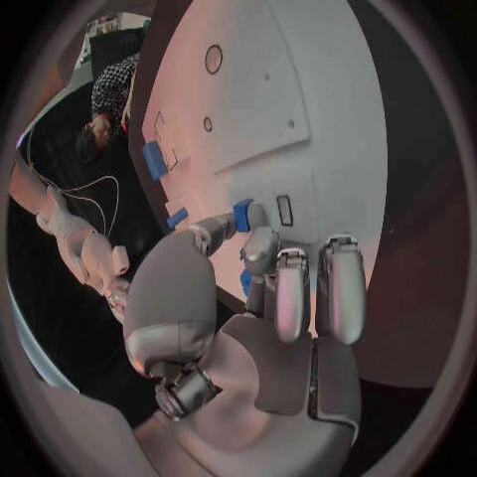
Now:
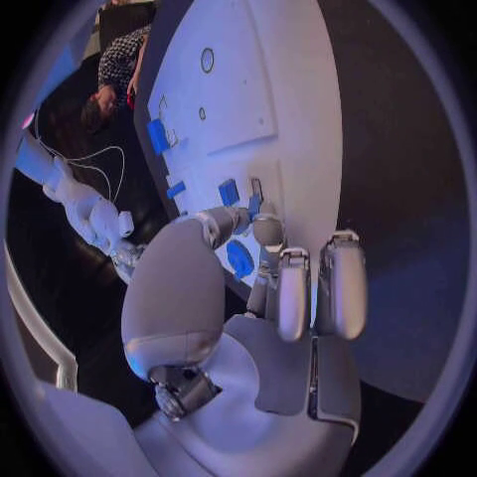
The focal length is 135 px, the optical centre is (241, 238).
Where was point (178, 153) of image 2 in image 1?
[178, 176]
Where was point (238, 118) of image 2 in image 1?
[258, 123]
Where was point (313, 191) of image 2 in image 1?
[355, 203]
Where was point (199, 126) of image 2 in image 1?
[204, 140]
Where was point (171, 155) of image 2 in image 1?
[170, 179]
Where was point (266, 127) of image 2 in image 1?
[299, 131]
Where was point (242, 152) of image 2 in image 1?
[264, 165]
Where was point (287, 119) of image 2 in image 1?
[323, 120]
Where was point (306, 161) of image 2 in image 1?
[347, 169]
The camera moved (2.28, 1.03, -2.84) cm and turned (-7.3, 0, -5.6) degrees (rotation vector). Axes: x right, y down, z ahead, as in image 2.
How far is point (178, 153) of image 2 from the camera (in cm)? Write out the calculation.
Same point in image 1: (178, 176)
Lens distortion: too large to triangulate
Depth ≈ 22.4 cm
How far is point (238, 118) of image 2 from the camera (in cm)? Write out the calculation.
Same point in image 1: (258, 123)
Lens distortion: too large to triangulate
Depth ≈ 10.5 cm
